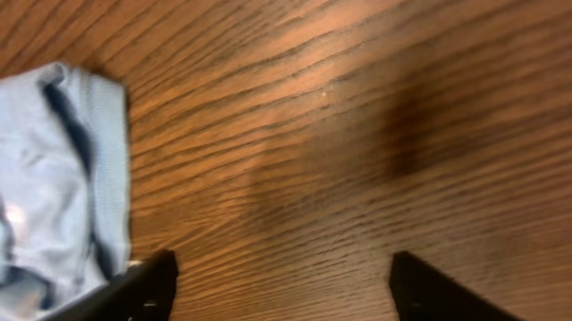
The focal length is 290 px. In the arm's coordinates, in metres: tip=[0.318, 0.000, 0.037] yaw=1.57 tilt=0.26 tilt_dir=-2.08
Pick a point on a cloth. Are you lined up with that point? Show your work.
Cloth: at (64, 160)
Spot straight below the gripper: (306, 204)
Gap right in the image ≈ -0.141 m
Gap up in the image ≈ 0.011 m
Image right, in the arm's axes = (cos(yaw), sin(yaw)) = (cos(1.57), sin(1.57)) = (0.001, 1.000)
Image up, in the arm's axes = (-sin(yaw), cos(yaw)) = (-1.000, 0.001)
Move = gap right * image right + gap up * image up = -0.141 * (0.001, 1.000) + 0.011 * (-1.000, 0.001) = (-0.011, -0.141) m
Goal = tip + move = (0.318, 0.000) + (-0.011, -0.141) = (0.307, -0.141) m
Distance to move = sqrt((-0.011)^2 + (-0.141)^2) = 0.141 m
Lined up (within 0.02 m)? 0.141 >= 0.02, so no
